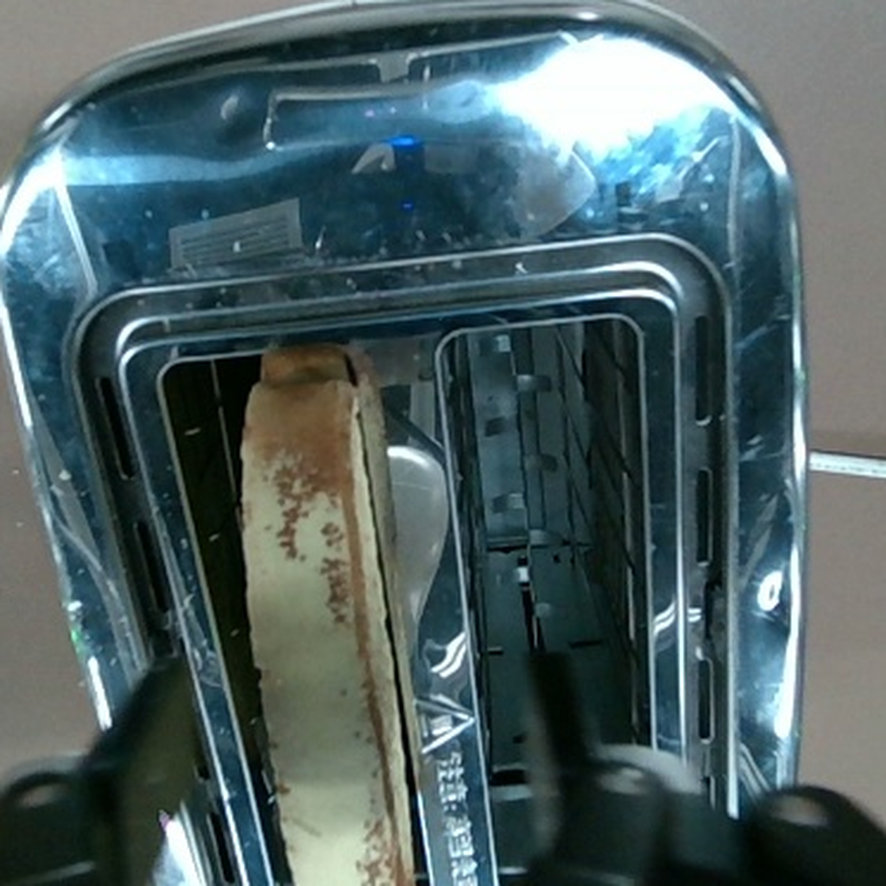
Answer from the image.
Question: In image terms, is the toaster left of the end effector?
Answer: no

